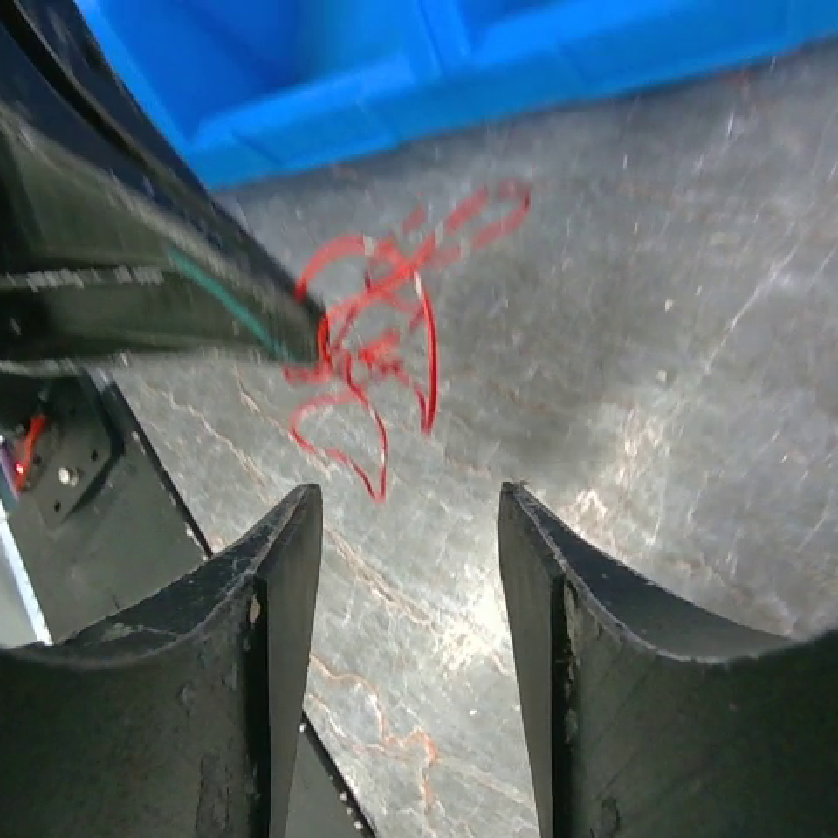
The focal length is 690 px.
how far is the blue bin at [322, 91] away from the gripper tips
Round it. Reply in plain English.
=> The straight-line distance between the gripper tips and the blue bin at [322, 91] is 20 cm.
